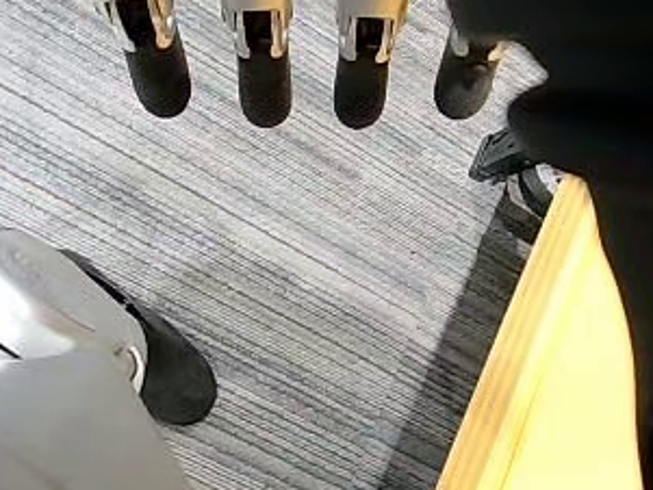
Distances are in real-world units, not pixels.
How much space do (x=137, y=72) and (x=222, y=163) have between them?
1.417 ft

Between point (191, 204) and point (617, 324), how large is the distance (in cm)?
35.1

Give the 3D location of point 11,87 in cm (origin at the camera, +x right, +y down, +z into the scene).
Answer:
(-26.2, -13.1, 52.7)

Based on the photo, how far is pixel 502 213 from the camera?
673 mm

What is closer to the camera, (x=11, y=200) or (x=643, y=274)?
(x=643, y=274)

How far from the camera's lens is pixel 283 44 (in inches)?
6.46

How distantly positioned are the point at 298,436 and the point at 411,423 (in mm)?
112

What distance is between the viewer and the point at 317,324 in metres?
0.593

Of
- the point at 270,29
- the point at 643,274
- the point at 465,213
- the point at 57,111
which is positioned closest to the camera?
the point at 643,274

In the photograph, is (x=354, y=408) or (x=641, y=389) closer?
(x=641, y=389)

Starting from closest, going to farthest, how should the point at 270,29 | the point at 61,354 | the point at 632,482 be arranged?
the point at 270,29 < the point at 61,354 < the point at 632,482

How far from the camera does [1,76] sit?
0.524m

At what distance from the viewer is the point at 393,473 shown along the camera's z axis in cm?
60.9

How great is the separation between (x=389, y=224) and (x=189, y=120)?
0.701 ft

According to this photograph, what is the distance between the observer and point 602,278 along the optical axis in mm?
463

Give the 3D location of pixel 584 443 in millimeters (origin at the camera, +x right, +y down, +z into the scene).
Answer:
(170, 130, 438)

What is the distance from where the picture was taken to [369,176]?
0.632m

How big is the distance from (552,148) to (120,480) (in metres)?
0.114

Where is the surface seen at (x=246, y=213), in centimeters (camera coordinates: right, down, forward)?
(-7.3, -2.8, 58.5)

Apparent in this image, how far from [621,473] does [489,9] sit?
45.5cm

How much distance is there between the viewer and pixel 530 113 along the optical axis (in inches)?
2.53

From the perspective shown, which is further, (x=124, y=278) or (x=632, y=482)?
(x=124, y=278)

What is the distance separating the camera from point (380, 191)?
0.634 metres
